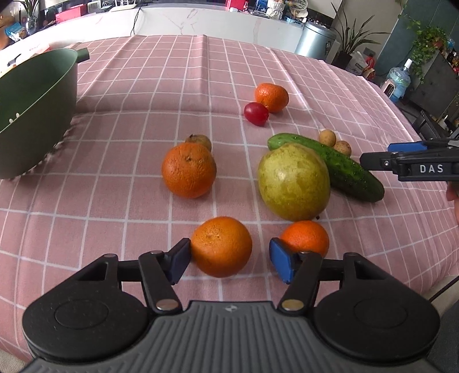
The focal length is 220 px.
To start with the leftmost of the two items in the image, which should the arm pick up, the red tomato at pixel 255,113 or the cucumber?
the red tomato

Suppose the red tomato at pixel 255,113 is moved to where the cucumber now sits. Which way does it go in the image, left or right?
right

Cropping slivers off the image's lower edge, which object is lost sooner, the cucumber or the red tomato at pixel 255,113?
the cucumber

